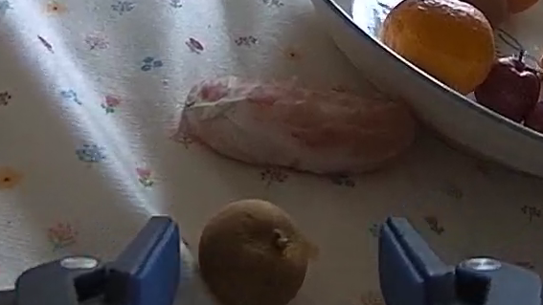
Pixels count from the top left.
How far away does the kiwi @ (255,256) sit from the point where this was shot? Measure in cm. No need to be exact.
Maybe 16 centimeters.

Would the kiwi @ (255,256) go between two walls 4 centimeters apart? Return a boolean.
true

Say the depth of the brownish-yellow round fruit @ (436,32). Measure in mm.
Estimated at 234 millimeters.

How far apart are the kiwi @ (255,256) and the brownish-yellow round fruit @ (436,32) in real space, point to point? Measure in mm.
~110 millimeters

